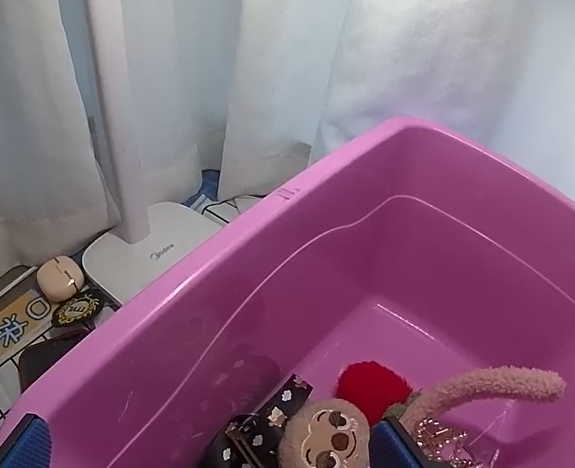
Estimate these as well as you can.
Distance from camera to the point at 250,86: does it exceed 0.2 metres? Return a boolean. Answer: True
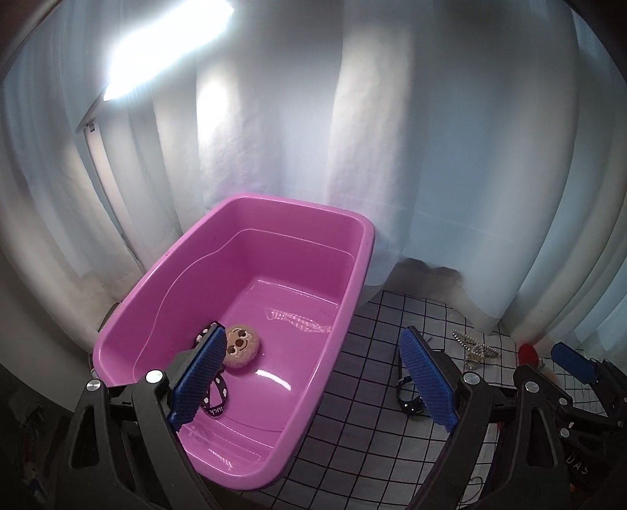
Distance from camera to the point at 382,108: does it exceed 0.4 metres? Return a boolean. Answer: False
